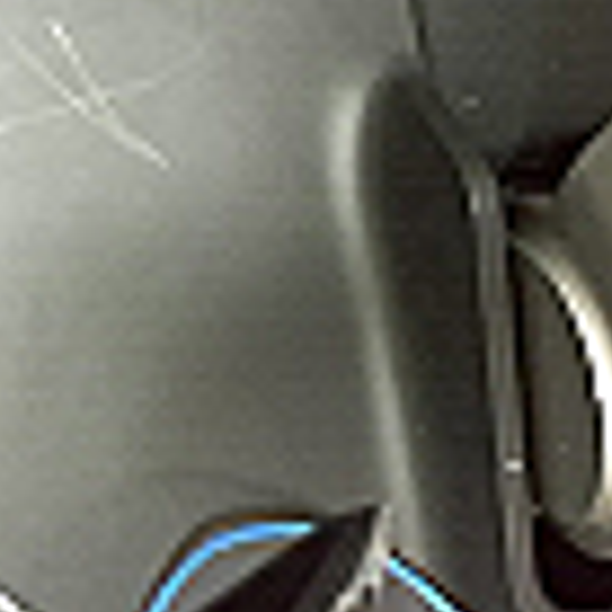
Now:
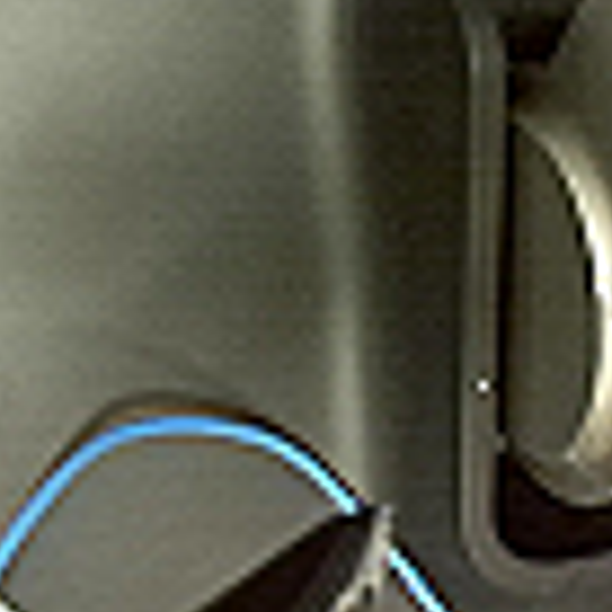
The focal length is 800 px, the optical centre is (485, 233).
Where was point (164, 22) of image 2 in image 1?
[222, 203]
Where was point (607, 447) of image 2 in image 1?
out of view
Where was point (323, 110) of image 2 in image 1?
[356, 255]
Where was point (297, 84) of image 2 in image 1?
[332, 236]
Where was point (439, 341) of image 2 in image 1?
[473, 437]
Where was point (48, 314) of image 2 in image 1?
[152, 454]
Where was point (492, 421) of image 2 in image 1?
[526, 494]
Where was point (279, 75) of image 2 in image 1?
[317, 231]
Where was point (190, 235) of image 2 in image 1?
[259, 372]
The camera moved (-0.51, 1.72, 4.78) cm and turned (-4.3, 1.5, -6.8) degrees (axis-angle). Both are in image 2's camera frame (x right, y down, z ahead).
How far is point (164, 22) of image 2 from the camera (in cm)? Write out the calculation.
Same point in image 1: (222, 203)
Lens distortion: small
Without the rotation = (222, 203) rotated by (4.3, -1.5, 6.8) degrees = (206, 109)
Parallax in y = 109 - 22 = 87 px
Pixels from centre = 109 - 233 = -124 px
Depth = (focal length × move down - pixels from centre × move ahead) / parallax = (800 × 1.72 - (-124) × 4.78) / 87 = (1376 - (-592.72)) / 87 = 1968.72 / 87 = 22.6 cm
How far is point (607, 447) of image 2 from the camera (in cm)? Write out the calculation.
Same point in image 1: out of view, so can't triangulate
Depth ≈ 21.0 cm
